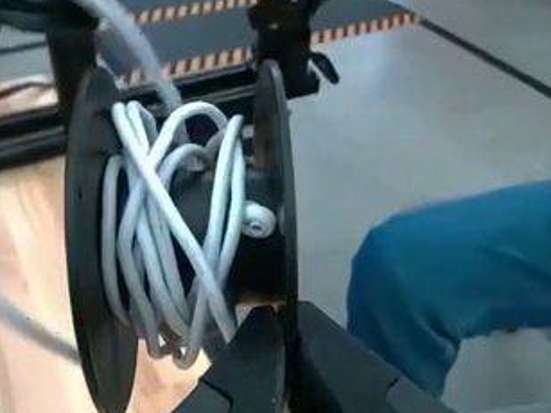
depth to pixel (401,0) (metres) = 2.89
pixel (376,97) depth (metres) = 2.17
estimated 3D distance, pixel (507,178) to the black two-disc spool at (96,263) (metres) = 1.87
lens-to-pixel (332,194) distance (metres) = 1.72
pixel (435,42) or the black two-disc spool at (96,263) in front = black two-disc spool at (96,263)
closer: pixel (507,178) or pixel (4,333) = pixel (4,333)
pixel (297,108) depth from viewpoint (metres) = 2.08
